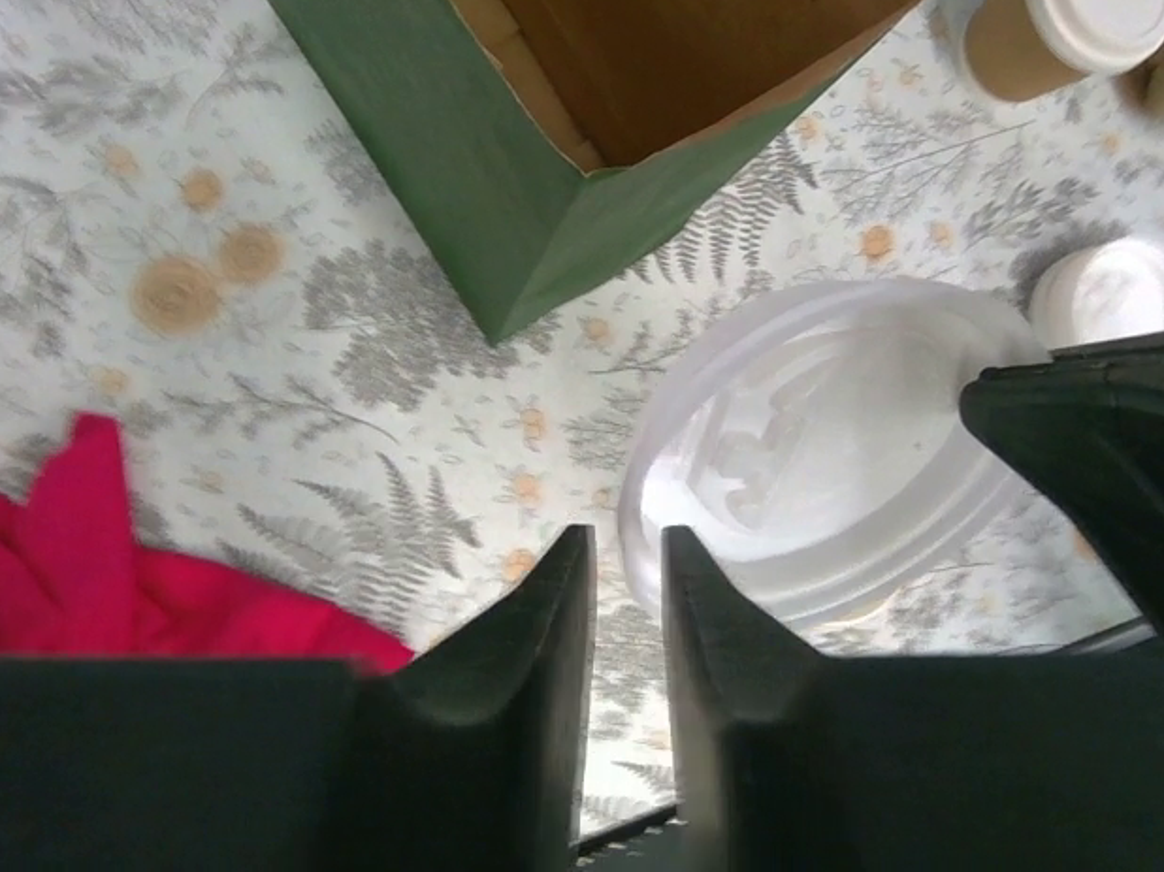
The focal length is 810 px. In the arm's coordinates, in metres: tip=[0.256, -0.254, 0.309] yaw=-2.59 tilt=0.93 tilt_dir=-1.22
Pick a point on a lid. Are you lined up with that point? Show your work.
Lid: at (1102, 10)
Where the gripper would land if it went straight down: (614, 523)
Error right in the image ≈ 0.298 m
Error up in the image ≈ 0.244 m
Image right, in the arm's axes = (cos(yaw), sin(yaw)) = (cos(-2.59), sin(-2.59)) = (-0.852, -0.524)
Image up, in the arm's axes = (-sin(yaw), cos(yaw)) = (0.524, -0.852)
Move = error right * image right + error up * image up = 0.298 * (-0.852, -0.524) + 0.244 * (0.524, -0.852) = (-0.126, -0.364) m
New position = tip + move = (0.256, -0.254) + (-0.126, -0.364) = (0.130, -0.618) m
Length of the move = sqrt((-0.126)^2 + (-0.364)^2) = 0.385 m
Lined up (within 0.02 m)? 0.385 >= 0.02, so no
